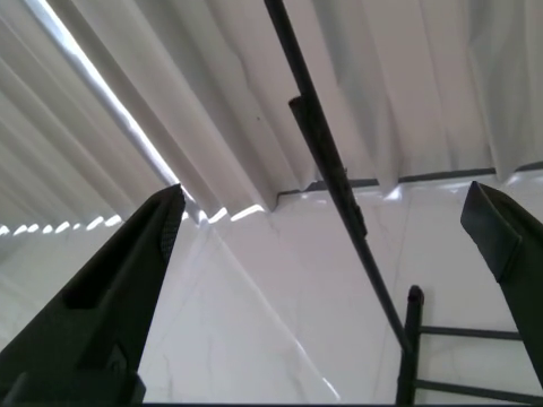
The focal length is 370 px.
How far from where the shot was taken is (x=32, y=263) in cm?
229.7

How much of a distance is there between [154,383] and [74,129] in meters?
1.198

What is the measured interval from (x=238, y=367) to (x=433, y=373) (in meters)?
0.574

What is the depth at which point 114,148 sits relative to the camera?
68.89 inches

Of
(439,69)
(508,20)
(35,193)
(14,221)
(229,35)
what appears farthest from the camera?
(14,221)

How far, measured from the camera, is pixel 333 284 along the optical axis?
1.200 m

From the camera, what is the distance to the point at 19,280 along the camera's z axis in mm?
2209

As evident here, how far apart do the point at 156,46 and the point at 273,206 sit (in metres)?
0.778

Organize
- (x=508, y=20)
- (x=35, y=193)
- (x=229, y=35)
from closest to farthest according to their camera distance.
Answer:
(x=508, y=20), (x=229, y=35), (x=35, y=193)

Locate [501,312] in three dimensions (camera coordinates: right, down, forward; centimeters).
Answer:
(58.7, 27.9, 88.8)

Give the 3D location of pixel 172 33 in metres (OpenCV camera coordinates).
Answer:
(-0.335, -0.583, 1.273)

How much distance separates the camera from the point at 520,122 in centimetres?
111.0

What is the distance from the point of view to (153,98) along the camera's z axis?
4.727ft

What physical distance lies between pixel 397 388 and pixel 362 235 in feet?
1.433

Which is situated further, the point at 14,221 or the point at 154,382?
the point at 14,221

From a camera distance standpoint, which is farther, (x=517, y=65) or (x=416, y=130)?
(x=416, y=130)

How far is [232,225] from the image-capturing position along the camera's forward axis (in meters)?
1.697

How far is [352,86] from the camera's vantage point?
1227 millimetres

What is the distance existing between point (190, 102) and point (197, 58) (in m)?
0.160

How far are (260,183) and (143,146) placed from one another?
1.785ft

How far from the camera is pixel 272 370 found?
3.511 ft

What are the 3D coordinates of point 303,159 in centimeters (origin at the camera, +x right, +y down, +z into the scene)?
(14.0, -18.3, 154.5)
